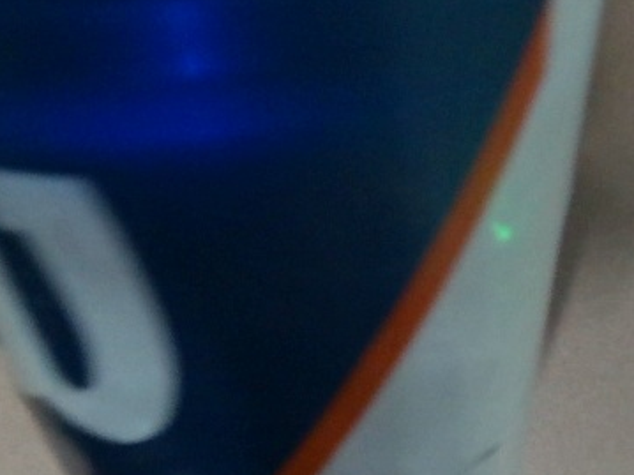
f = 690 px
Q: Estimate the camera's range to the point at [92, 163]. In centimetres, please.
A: 9.6cm.
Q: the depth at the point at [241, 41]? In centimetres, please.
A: 9.3cm.
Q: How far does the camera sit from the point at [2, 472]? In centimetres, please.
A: 18.4cm.
